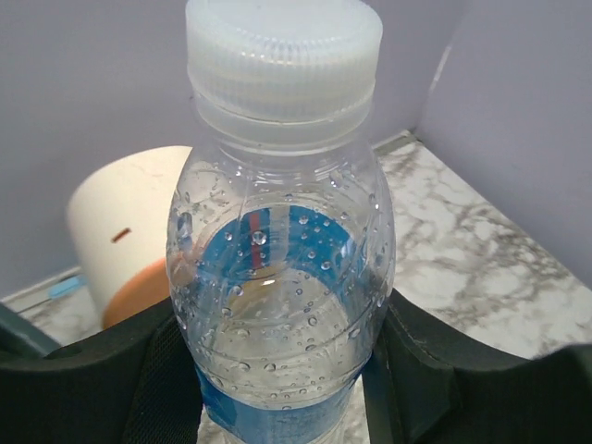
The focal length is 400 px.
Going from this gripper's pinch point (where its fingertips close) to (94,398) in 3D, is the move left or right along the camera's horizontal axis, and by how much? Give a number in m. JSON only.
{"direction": "left", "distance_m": 0.025}

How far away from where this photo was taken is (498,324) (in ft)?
2.211

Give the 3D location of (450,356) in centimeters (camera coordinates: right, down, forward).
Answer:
(2.7, 2.4, 6.9)

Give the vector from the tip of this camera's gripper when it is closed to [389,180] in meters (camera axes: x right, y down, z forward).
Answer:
(0.207, -0.110, 0.720)

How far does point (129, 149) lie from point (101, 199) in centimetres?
12.8

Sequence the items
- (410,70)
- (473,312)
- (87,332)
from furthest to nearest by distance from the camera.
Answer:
(410,70) → (473,312) → (87,332)

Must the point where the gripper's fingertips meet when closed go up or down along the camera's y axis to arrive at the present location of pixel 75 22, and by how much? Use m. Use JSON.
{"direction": "up", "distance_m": 0.228}

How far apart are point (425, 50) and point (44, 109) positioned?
0.687m

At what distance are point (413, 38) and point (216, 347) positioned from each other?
80.6 cm

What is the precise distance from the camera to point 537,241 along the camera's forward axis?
808mm

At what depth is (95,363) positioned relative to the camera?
65 millimetres

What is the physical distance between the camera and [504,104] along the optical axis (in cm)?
78.9

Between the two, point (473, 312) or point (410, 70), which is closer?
point (473, 312)

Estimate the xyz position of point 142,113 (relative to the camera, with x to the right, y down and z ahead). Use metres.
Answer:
(-0.204, -0.145, 0.541)

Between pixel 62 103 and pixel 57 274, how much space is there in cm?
31.1

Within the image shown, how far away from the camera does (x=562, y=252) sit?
788mm

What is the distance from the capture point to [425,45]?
2.612ft

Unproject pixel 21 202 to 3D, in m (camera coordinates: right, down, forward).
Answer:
(-0.358, -0.026, 0.529)

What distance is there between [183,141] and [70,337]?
338 millimetres

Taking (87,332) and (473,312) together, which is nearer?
(87,332)

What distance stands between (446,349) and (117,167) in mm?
480

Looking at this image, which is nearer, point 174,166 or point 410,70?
point 174,166

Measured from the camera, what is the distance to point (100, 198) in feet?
1.522

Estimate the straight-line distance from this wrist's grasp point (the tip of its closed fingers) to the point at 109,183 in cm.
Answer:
39.0

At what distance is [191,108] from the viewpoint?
1.899 feet

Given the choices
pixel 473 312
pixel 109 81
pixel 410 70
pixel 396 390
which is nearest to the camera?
pixel 396 390

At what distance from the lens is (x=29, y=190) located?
52.2cm
